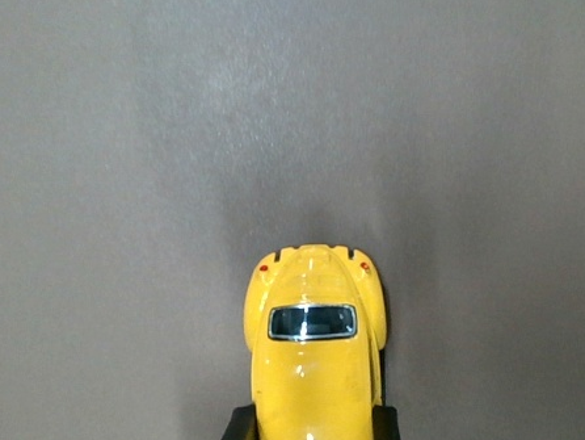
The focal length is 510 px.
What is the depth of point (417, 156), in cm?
17.6
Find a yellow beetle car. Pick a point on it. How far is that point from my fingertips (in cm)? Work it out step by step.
Where the fingertips would meet: at (315, 431), depth ≈ 16.4 cm
Yellow beetle car: at (315, 319), depth ≈ 15.0 cm
Ahead = object depth - fingertip depth = 15.0 - 16.4 = -1.4 cm
Right of the fingertips ≈ 0.1 cm
Down from the fingertips ≈ -3.8 cm
Distance = sqrt(ahead^2 + right^2 + down^2) = sqrt((-1.4)^2 + 0.1^2 + (-3.8)^2) = 4.1 cm
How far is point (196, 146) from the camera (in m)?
0.17
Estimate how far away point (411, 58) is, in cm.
17.2
